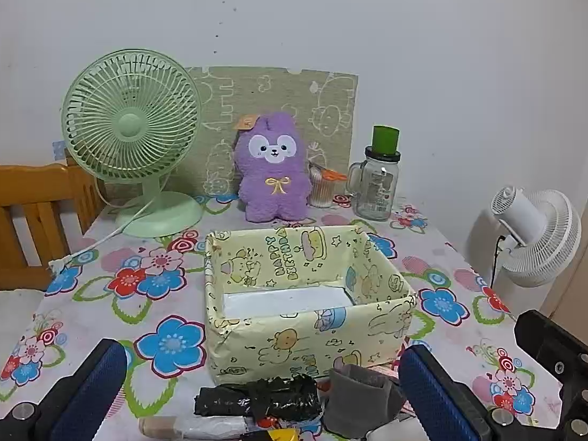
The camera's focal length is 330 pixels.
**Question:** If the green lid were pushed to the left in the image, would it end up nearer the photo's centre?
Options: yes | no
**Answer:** yes

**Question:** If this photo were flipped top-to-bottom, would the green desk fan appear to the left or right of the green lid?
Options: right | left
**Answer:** left

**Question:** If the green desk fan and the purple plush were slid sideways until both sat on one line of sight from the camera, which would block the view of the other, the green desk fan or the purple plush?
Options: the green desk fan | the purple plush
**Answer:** the green desk fan

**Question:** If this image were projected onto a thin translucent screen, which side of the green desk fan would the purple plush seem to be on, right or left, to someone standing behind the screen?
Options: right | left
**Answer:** left

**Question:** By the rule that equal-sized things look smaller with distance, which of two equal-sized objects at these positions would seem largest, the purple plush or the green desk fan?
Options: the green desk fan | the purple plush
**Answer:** the green desk fan

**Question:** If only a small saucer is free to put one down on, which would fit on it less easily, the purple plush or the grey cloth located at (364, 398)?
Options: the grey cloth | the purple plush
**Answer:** the purple plush

